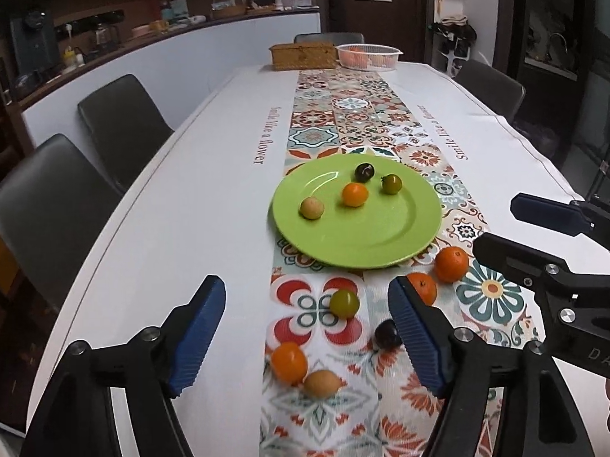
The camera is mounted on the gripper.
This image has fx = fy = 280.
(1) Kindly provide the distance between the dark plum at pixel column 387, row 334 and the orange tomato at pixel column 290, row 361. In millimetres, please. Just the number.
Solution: 87
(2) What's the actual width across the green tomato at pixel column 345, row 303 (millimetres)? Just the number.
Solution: 30
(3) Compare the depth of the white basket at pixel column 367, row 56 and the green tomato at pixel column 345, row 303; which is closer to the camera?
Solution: green tomato
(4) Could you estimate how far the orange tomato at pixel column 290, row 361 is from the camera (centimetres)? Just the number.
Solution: 20.1
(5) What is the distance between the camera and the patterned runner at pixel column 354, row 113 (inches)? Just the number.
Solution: 24.7
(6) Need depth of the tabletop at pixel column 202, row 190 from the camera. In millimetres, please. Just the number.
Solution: 431
